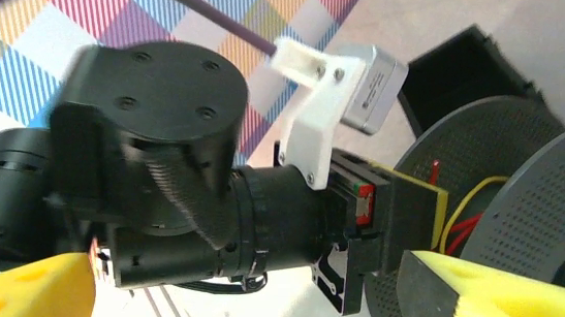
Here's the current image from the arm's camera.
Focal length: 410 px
Q1. Tell me how far the end effector's fingertips are from the perforated spool at (484, 139).
A1. 232 millimeters

